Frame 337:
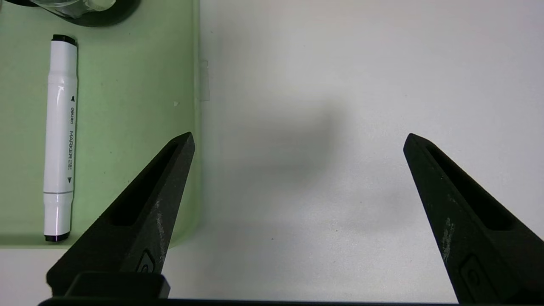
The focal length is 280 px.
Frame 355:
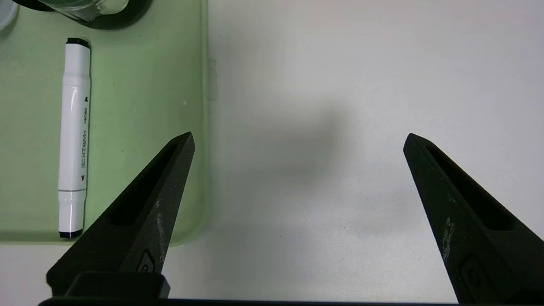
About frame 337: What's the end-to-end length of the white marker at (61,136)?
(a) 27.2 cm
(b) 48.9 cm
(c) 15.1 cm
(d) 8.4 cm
c
